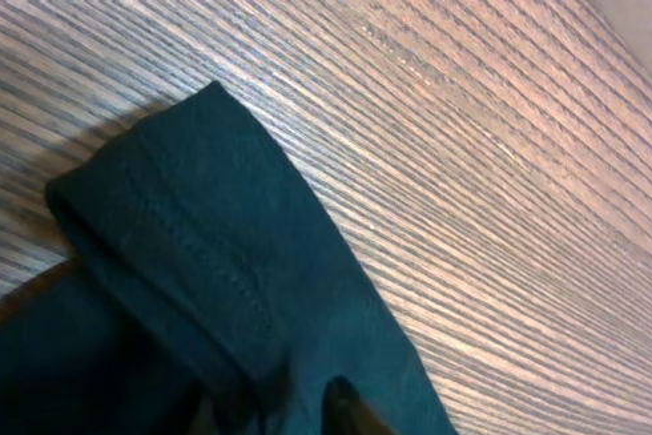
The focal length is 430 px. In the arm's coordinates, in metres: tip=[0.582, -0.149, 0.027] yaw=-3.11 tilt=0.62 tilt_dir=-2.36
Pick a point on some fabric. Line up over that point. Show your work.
Fabric: at (218, 306)
Spot straight below the gripper: (226, 357)
Error right in the picture ≈ -0.002 m
Error up in the picture ≈ 0.014 m
Picture right, in the arm's axes = (cos(yaw), sin(yaw)) = (cos(-3.11), sin(-3.11)) = (-1.000, -0.032)
Picture up, in the arm's axes = (-sin(yaw), cos(yaw)) = (0.032, -1.000)
Move = error right · picture right + error up · picture up = -0.002 · (-1.000, -0.032) + 0.014 · (0.032, -1.000) = (0.002, -0.014) m
Goal = tip + move = (0.582, -0.149) + (0.002, -0.014) = (0.584, -0.163) m
Length of the move = √(0.002² + (-0.014)²) = 0.014 m
Lined up before the move (within 0.02 m)? 0.014 < 0.02, so yes
